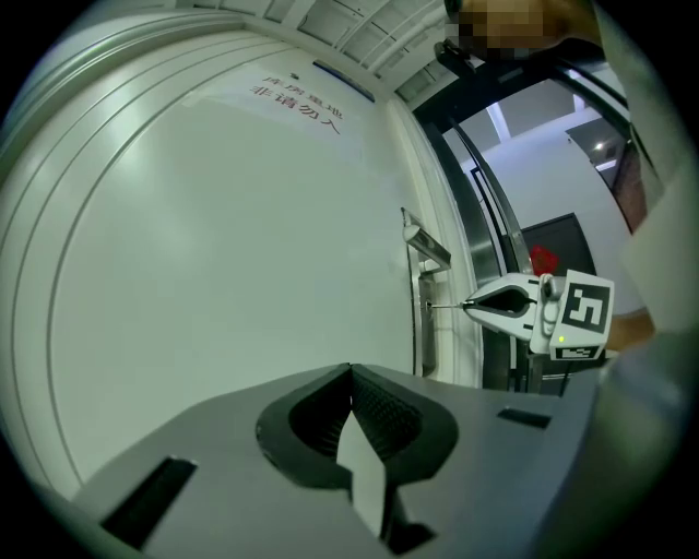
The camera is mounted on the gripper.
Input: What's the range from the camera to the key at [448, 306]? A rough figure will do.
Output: roughly 294 mm
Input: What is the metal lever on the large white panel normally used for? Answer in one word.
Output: Opening
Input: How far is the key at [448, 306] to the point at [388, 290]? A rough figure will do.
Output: roughly 151 mm
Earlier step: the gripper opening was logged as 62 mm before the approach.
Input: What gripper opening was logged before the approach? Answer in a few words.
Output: 62 mm
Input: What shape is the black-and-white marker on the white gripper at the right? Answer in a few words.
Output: Roughly square
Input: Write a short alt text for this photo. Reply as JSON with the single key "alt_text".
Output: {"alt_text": "Fisheye view of a white door with red Chinese lettering, with a white gripper reaching toward the lock below its handle."}
